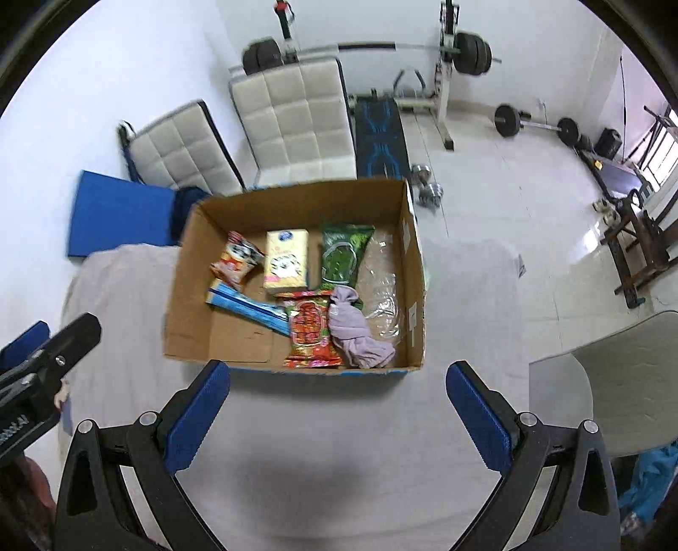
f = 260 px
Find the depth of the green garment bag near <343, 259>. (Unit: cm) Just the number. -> 37.1
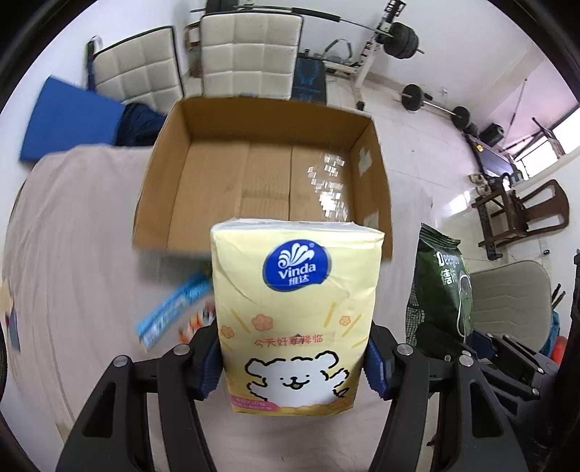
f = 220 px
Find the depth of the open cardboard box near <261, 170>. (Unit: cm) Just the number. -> 46.0
